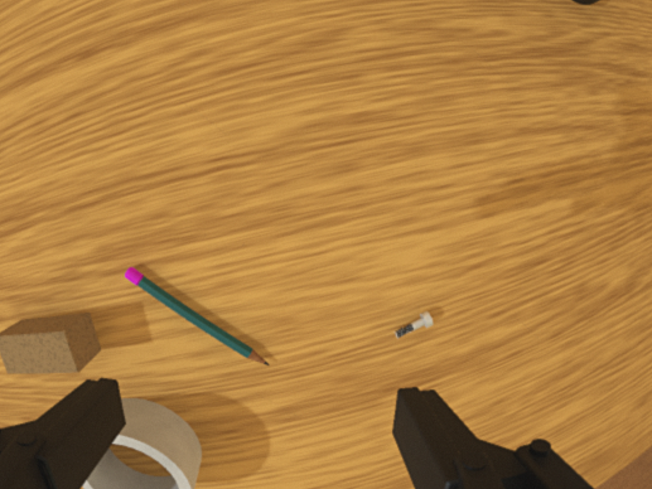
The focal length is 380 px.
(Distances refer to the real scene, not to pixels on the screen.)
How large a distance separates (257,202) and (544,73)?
24.7 centimetres

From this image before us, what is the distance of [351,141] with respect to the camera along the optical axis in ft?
0.776

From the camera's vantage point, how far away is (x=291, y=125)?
9.05 inches

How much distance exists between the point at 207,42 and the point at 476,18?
19.7cm

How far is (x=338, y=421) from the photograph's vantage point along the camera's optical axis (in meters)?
0.269

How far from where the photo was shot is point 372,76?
0.759 ft

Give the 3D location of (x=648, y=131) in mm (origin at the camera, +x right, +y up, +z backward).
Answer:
(331, 108, -272)

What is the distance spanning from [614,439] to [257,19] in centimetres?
58.6

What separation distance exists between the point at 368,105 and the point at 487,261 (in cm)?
14.2

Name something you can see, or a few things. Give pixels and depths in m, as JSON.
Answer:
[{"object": "box", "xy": [48, 344], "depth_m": 0.192}, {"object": "pencil", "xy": [192, 315], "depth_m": 0.233}, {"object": "bolt", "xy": [415, 324], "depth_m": 0.255}]

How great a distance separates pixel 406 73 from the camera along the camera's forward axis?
0.767 ft

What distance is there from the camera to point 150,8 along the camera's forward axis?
0.664 feet

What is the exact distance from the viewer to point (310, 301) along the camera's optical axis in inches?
9.85

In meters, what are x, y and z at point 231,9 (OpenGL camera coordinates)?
(-0.061, 0.157, -0.211)

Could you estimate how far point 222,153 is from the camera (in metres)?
0.227
